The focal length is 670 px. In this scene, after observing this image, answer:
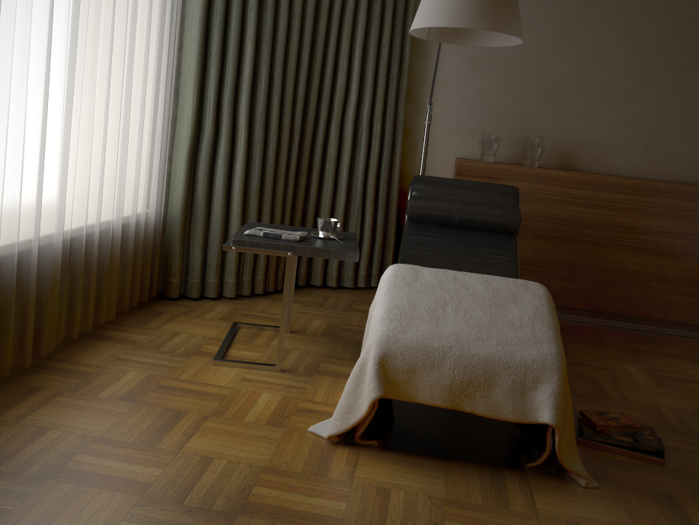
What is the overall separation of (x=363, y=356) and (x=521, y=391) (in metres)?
0.49

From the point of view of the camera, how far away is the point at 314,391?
2620 mm

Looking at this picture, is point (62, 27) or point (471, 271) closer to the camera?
point (62, 27)

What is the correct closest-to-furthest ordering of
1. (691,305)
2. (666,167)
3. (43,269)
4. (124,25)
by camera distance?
1. (43,269)
2. (124,25)
3. (691,305)
4. (666,167)

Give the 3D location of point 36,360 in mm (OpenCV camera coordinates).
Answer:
(-1197, 369, 2610)

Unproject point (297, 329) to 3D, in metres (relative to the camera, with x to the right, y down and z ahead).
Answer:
(-0.26, 0.33, 3.36)

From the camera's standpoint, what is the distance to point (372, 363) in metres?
2.13

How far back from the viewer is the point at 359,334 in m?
3.39

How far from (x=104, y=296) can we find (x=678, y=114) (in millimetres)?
3603

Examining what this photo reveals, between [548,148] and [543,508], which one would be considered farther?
[548,148]

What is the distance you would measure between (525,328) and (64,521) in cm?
142

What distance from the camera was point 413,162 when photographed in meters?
4.53

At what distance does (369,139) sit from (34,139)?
2.29m

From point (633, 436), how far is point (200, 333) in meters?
1.84

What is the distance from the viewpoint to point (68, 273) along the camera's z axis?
2.71 meters

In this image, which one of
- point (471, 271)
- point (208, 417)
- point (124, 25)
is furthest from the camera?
point (471, 271)

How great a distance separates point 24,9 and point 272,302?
2080 millimetres

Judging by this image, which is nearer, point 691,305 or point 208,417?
point 208,417

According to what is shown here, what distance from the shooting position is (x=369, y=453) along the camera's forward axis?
2177 millimetres

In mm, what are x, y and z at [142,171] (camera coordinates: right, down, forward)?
(-984, -430, 3167)

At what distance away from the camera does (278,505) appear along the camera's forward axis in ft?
6.03

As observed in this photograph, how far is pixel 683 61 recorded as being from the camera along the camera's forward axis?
13.7 feet

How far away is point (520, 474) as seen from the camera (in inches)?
85.0
